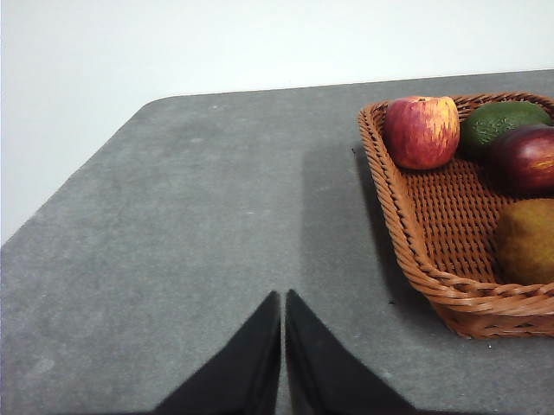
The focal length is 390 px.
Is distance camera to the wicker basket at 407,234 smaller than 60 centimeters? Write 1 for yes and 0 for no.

1

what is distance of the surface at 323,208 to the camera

37.4 centimeters

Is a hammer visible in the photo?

No, it is not.

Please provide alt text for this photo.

A woven basket of assorted produce rests on a gray surface, with a dark gripper at the lower edge.

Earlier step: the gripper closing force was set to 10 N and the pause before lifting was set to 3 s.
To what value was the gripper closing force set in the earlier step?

The gripper closing force was set to 10 N.

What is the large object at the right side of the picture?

It is a brown woven basket.

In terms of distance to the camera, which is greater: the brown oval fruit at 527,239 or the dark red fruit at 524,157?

the dark red fruit

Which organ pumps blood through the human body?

The heart pumps blood through the human body.

